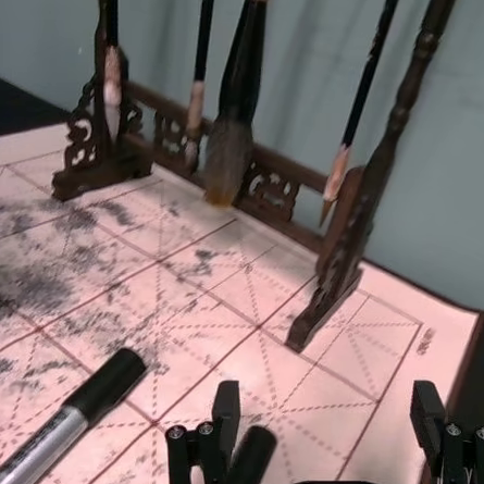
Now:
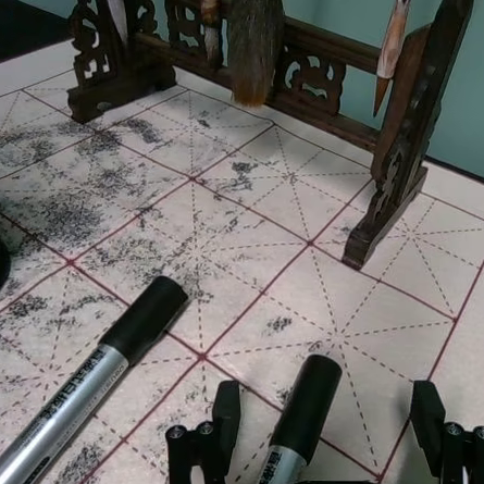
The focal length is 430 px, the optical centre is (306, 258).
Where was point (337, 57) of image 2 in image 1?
[293, 178]
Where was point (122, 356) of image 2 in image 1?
[83, 418]
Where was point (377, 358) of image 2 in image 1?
[309, 432]
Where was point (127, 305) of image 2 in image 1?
[90, 372]
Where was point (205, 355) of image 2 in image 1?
[157, 421]
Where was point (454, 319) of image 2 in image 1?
[376, 401]
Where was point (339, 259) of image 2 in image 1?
[283, 342]
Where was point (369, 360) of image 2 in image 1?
[301, 434]
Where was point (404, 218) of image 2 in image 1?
[341, 310]
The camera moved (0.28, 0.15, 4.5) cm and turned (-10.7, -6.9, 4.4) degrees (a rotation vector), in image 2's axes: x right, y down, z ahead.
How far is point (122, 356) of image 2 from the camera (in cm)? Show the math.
In image 1: (83, 418)
Lens distortion: small
Corrected for the turn = (83, 418) rotated by (10.7, 6.9, -4.4) degrees = (163, 339)
Shift in x = 163 - 122 = 41 px
Pixels from centre = 163 - 306 = -143 px
Depth = (focal length × move right - pixels from centre × move ahead) / shift = (430 × 0.28 - (-143) × 4.5) / 41 = (120.4 - (-643.5)) / 41 = 763.9 / 41 = 18.6 cm
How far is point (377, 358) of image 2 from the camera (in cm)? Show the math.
In image 1: (309, 432)
Lens distortion: small
Corrected for the turn = (309, 432) rotated by (10.7, 6.9, -4.4) degrees = (369, 343)
Shift in y = 343 - 358 = -15 px
Pixels from centre = 343 - 258 = 85 px
Depth = (focal length × move down - pixels from centre × move ahead) / shift = (430 × 0.15 - 85 × 4.5) / (-15) = (64.5 - 382.5) / (-15) = -318 / (-15) = 21.2 cm
